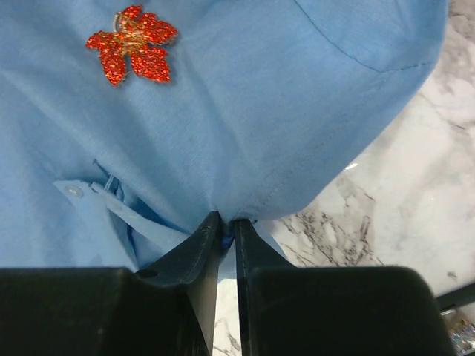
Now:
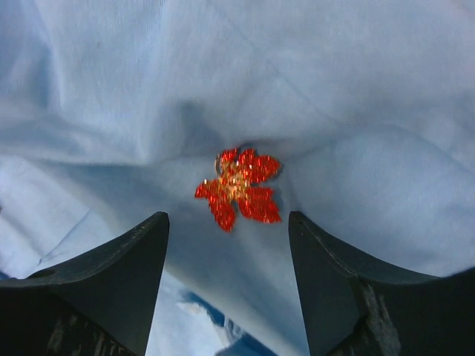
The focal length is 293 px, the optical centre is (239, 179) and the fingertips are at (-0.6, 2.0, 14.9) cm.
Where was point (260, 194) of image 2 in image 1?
[153, 53]
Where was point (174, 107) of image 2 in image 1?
out of view
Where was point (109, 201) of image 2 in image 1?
out of view
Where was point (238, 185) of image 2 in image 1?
[134, 42]
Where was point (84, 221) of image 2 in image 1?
out of view
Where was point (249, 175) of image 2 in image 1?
[147, 35]
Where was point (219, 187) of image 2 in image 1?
[113, 39]
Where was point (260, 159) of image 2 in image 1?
[160, 23]
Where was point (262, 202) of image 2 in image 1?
[155, 60]
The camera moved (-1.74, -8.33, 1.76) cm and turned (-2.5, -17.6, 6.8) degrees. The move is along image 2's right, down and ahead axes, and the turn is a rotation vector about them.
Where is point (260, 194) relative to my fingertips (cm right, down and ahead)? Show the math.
Match in image 1: (153, 53)
Lens distortion: small
With the camera's turn undone = (153, 53) rotated by (2.5, 17.6, -6.8) degrees = (230, 50)
Disparity in y = 50 - 194 = -144 px
Pixels from centre = 50 - 179 = -129 px
Depth = (focal length × move down - pixels from centre × move ahead) / disparity = (293 × (-8.33) - (-129) × 1.76) / (-144) = (-2440.69 - (-227.04)) / (-144) = -2213.65 / (-144) = 15.4 cm
Right of the camera = (x - centre x) × depth / focal length = (260 - 239) × 15.4 / 293 = 1.1 cm
Down from the camera = (y - centre y) × depth / focal length = (194 - 179) × 15.4 / 293 = 0.8 cm
Offset = (right, down, depth) - fingertips = (1.1, 0.8, 15.4) - (-0.6, 2.0, 14.9) = (1.7, -1.2, 0.5) cm
Is that point where the fingertips would close? maybe
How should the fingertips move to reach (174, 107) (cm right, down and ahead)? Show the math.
Match in image 1: out of view, so can't triangulate
Depth ≈ 14.6 cm
Right of the camera = (x - centre x) × depth / focal length = (174 - 239) × 14.6 / 293 = -3.2 cm
Down from the camera = (y - centre y) × depth / focal length = (107 - 179) × 14.6 / 293 = -3.6 cm
Offset = (right, down, depth) - fingertips = (-3.2, -3.6, 14.6) - (-0.6, 2.0, 14.9) = (-2.6, -5.6, -0.3) cm
Is that point where the fingertips would close? no
